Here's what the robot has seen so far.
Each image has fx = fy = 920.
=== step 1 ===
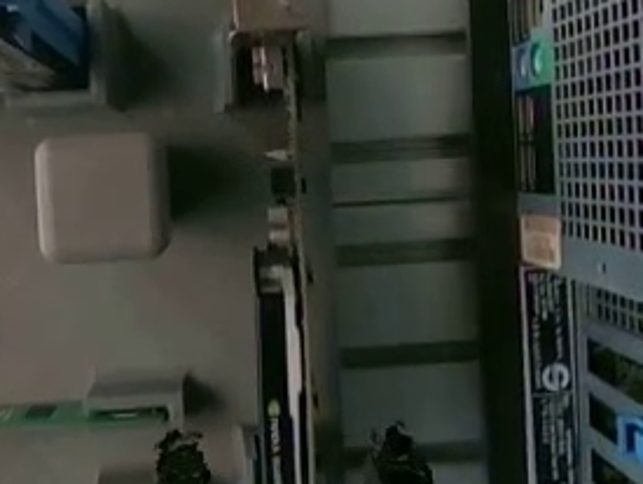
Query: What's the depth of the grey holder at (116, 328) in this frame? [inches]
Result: roughly 13.6 in
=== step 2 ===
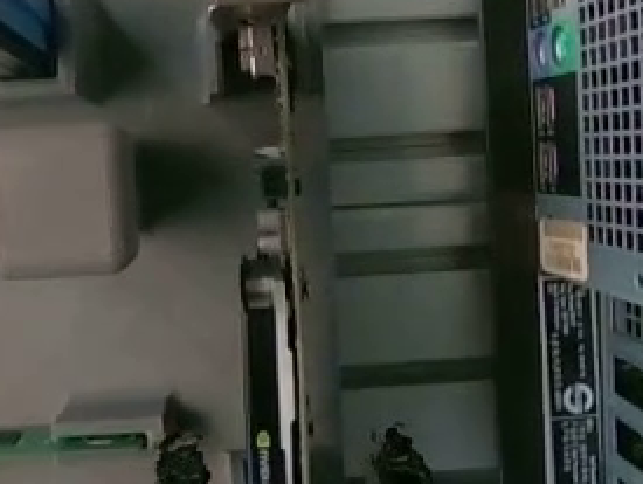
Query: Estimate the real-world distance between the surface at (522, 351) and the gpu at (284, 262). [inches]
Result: roughly 4.5 in
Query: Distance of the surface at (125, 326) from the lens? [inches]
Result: roughly 12.3 in
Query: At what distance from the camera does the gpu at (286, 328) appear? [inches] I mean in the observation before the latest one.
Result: roughly 10.9 in
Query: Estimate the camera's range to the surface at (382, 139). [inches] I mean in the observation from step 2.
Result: roughly 12.7 in
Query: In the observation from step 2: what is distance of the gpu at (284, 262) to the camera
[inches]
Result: roughly 9.5 in
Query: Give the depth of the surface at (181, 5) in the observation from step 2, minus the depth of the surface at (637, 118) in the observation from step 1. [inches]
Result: 2.3 in
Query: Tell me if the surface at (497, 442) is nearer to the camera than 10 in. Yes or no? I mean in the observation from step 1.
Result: no
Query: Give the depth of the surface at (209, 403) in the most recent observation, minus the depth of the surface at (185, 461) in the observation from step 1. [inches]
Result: 6.8 in
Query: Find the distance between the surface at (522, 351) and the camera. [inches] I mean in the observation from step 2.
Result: roughly 12.6 in
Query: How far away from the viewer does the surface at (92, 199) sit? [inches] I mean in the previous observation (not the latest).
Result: roughly 8.0 in
